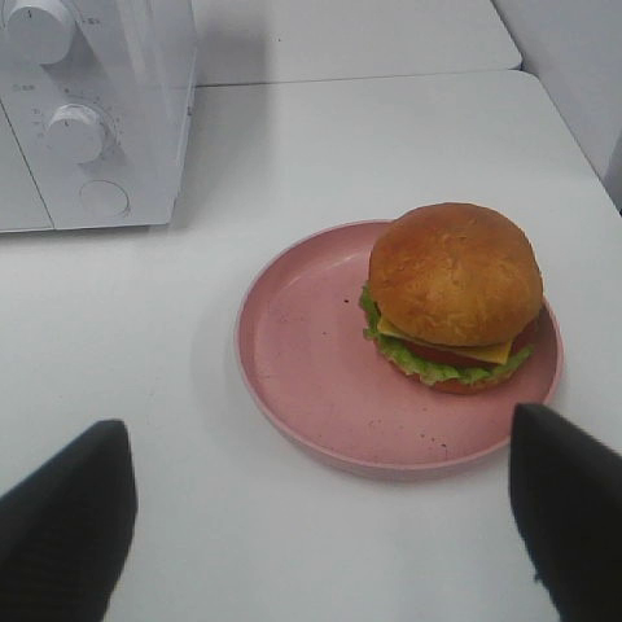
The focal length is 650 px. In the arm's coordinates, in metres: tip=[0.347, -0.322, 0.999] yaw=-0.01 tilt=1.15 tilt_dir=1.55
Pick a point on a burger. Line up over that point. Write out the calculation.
Burger: at (450, 301)
Going straight down, the gripper lands: below the image
Gap right in the image ≈ 0.079 m
Gap up in the image ≈ 0.163 m
Image right, in the arm's axes = (cos(yaw), sin(yaw)) = (cos(-0.01), sin(-0.01)) = (1.000, -0.010)
Image up, in the arm's axes = (-sin(yaw), cos(yaw)) = (0.010, 1.000)
Move = gap right × image right + gap up × image up = 0.079 × (1.000, -0.010) + 0.163 × (0.010, 1.000) = (0.081, 0.162) m
New position = tip + move = (0.347, -0.322) + (0.081, 0.162) = (0.428, -0.160) m
Distance to move = √(0.081² + 0.162²) = 0.181 m
Lined up to begin with (within 0.02 m)? 0.181 ≥ 0.02, so no
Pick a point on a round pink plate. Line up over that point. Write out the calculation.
Round pink plate: at (320, 381)
Going straight down, the gripper lands: below the image
Gap right in the image ≈ 0.020 m
Gap up in the image ≈ 0.177 m
Image right, in the arm's axes = (cos(yaw), sin(yaw)) = (cos(-0.01), sin(-0.01)) = (1.000, -0.010)
Image up, in the arm's axes = (-sin(yaw), cos(yaw)) = (0.010, 1.000)
Move = gap right × image right + gap up × image up = 0.020 × (1.000, -0.010) + 0.177 × (0.010, 1.000) = (0.022, 0.177) m
New position = tip + move = (0.347, -0.322) + (0.022, 0.177) = (0.369, -0.145) m
Distance to move = √(0.022² + 0.177²) = 0.178 m
Lined up to begin with (within 0.02 m)? 0.178 ≥ 0.02, so no
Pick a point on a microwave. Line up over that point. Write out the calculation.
Microwave: at (44, 109)
Going straight down, the gripper lands: below the image
Gap right in the image ≈ -0.162 m
Gap up in the image ≈ 0.320 m
Image right, in the arm's axes = (cos(yaw), sin(yaw)) = (cos(-0.01), sin(-0.01)) = (1.000, -0.010)
Image up, in the arm's axes = (-sin(yaw), cos(yaw)) = (0.010, 1.000)
Move = gap right × image right + gap up × image up = -0.162 × (1.000, -0.010) + 0.320 × (0.010, 1.000) = (-0.159, 0.322) m
New position = tip + move = (0.347, -0.322) + (-0.159, 0.322) = (0.188, 0.000) m
Distance to move = √((-0.159)² + 0.322²) = 0.359 m
Lined up to begin with (within 0.02 m)? 0.359 ≥ 0.02, so no
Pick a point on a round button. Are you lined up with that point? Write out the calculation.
Round button: at (42, 26)
Going straight down, the gripper lands: below the image
Gap right in the image ≈ -0.144 m
Gap up in the image ≈ 0.303 m
Image right, in the arm's axes = (cos(yaw), sin(yaw)) = (cos(-0.01), sin(-0.01)) = (1.000, -0.010)
Image up, in the arm's axes = (-sin(yaw), cos(yaw)) = (0.010, 1.000)
Move = gap right × image right + gap up × image up = -0.144 × (1.000, -0.010) + 0.303 × (0.010, 1.000) = (-0.141, 0.304) m
New position = tip + move = (0.347, -0.322) + (-0.141, 0.304) = (0.206, -0.018) m
Distance to move = √((-0.141)² + 0.304²) = 0.335 m
Lined up (within 0.02 m)? 0.335 ≥ 0.02, so no
